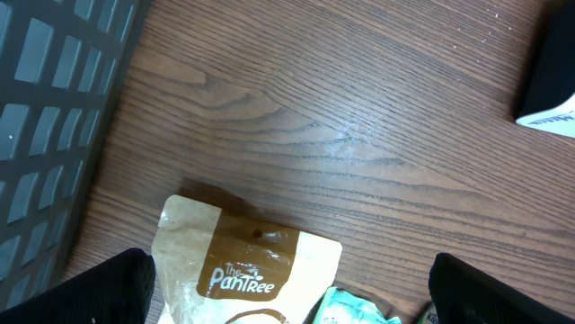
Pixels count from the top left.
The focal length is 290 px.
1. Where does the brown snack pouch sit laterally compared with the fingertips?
3 centimeters to the left
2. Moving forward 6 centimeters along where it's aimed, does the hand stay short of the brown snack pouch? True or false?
true
